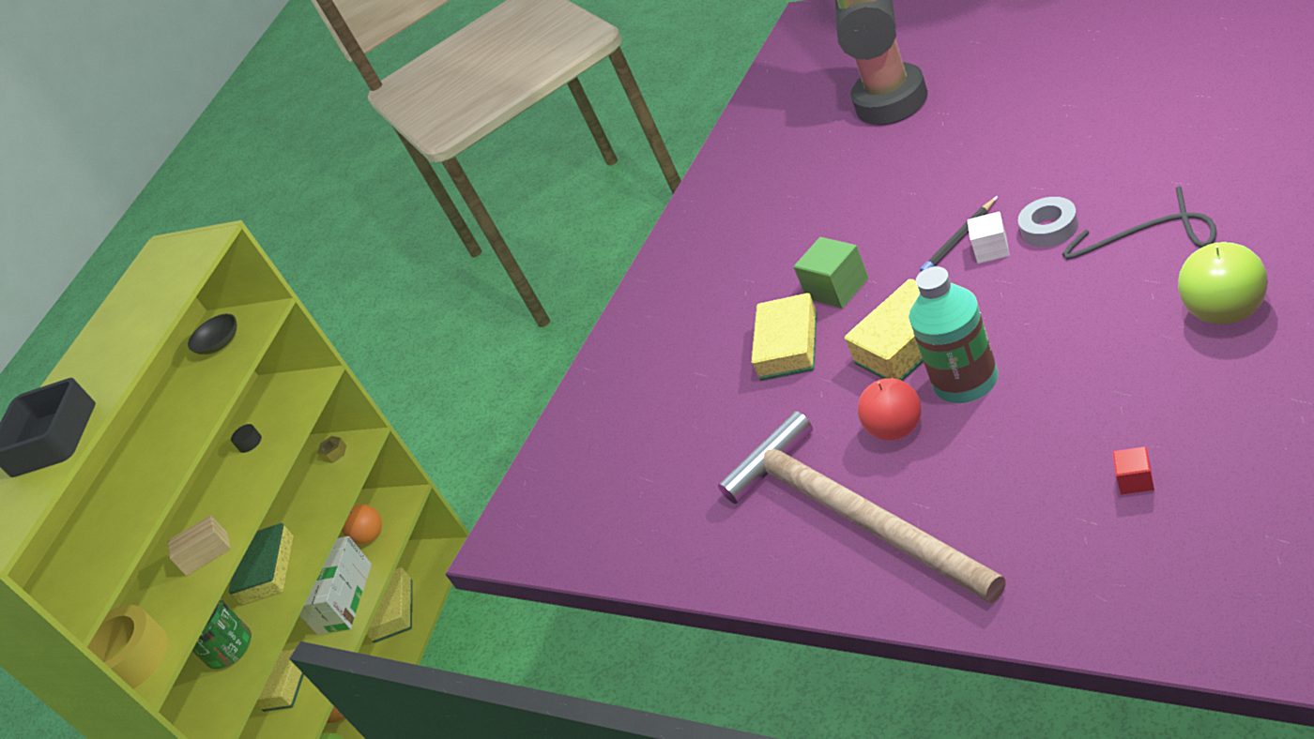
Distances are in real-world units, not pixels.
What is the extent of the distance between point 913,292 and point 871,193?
9.92 inches

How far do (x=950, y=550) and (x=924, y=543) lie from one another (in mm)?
25

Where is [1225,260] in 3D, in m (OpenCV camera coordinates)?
(0.515, -0.099, 1.238)

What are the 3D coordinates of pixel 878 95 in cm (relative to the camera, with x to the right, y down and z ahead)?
(27.6, -34.3, 170.7)

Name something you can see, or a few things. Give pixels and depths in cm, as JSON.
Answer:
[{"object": "block", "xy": [1133, 471], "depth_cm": 116.3}]

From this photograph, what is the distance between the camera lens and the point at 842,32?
1.636 metres

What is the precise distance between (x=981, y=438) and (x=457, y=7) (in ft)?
10.568

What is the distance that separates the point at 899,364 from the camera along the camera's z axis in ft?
4.494

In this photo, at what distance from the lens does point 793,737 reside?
1887 mm

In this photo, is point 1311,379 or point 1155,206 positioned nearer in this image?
point 1311,379

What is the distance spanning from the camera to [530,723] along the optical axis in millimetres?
1141

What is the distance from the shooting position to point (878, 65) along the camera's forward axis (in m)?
1.676

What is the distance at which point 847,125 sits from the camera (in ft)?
5.737

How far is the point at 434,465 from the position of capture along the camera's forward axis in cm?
261.2

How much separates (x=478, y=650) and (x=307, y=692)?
28.3cm

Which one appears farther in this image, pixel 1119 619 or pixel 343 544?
pixel 343 544

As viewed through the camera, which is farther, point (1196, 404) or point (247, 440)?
point (247, 440)

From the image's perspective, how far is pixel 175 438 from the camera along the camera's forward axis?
1900 mm
